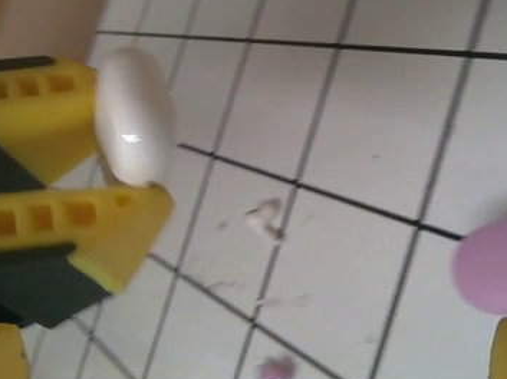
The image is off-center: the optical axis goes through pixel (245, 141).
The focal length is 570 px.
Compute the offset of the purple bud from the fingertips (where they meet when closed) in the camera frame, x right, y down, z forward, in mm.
(18, 114, 265)
